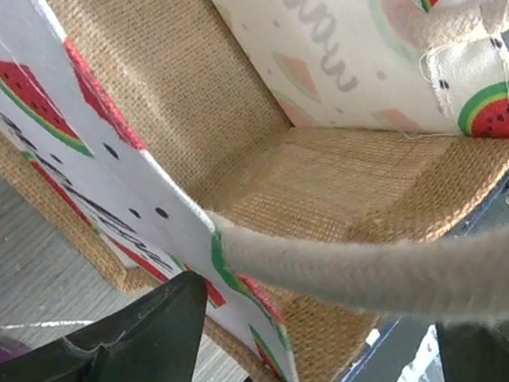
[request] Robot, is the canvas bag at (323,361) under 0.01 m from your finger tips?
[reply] No
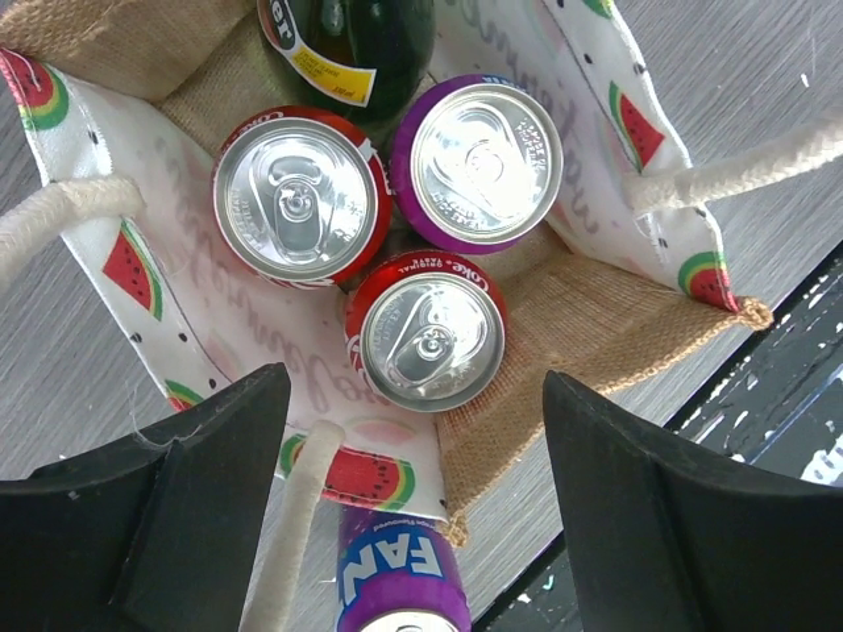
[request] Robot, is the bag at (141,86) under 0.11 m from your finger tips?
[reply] No
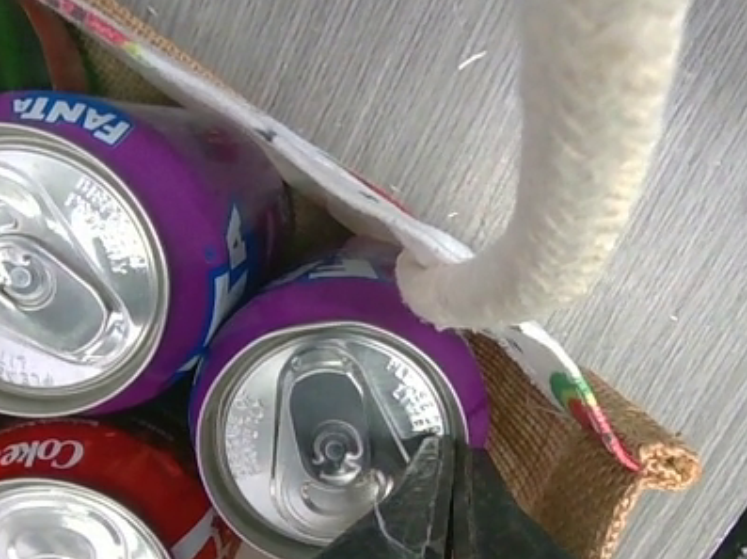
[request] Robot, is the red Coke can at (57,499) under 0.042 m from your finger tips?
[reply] No
